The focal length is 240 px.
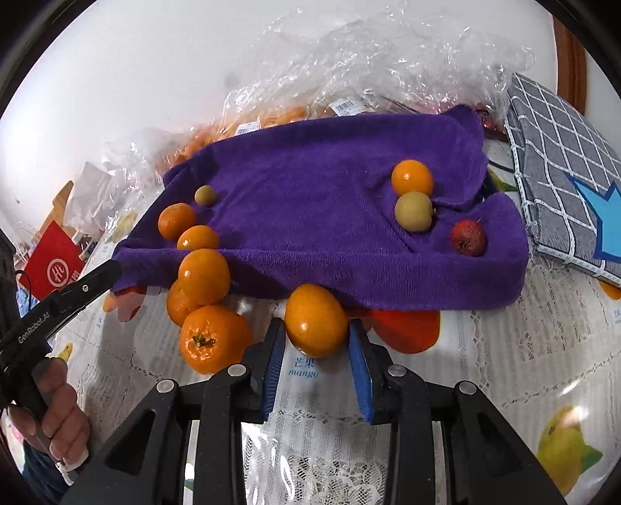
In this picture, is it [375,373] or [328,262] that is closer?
[375,373]

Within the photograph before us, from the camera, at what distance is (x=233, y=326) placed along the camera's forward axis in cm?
11.7

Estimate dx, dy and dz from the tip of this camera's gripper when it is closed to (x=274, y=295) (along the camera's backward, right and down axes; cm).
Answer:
(-1.9, -2.7, -1.7)

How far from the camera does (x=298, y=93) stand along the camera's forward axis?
0.303 meters

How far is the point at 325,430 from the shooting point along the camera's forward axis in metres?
0.099

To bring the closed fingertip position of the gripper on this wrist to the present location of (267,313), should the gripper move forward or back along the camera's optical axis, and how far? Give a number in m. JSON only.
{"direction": "forward", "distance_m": 0.020}

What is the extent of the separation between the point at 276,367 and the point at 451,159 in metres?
0.228

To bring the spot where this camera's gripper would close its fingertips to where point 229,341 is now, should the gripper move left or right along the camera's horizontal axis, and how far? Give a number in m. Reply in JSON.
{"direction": "left", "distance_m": 0.044}

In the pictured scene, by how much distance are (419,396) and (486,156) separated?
0.610ft

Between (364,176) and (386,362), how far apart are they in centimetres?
16.4

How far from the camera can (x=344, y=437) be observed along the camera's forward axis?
0.309 ft

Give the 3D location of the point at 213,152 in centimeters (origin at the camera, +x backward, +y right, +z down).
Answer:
(-29.5, -14.7, -16.0)

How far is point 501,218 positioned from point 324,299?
0.119 m

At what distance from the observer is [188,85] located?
0.339m

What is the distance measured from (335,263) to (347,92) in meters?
0.279

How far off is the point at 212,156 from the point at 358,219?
247 millimetres

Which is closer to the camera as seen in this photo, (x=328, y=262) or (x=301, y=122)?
(x=328, y=262)

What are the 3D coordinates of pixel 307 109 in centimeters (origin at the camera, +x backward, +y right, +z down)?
(-29.6, -1.1, -22.6)

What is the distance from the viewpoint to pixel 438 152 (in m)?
0.202

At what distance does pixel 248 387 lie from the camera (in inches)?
2.87

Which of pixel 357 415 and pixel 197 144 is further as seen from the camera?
pixel 197 144

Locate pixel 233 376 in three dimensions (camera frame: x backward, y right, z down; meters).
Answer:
(-0.073, -0.028, 0.039)

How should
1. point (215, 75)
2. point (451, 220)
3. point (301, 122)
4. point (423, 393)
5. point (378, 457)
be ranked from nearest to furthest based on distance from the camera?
point (423, 393) < point (378, 457) < point (451, 220) < point (301, 122) < point (215, 75)

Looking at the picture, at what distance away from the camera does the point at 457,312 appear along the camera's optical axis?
118 millimetres

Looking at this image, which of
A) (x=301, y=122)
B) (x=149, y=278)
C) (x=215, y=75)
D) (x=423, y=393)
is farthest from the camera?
(x=215, y=75)

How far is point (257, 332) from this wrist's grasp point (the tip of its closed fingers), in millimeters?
40

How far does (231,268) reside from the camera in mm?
139
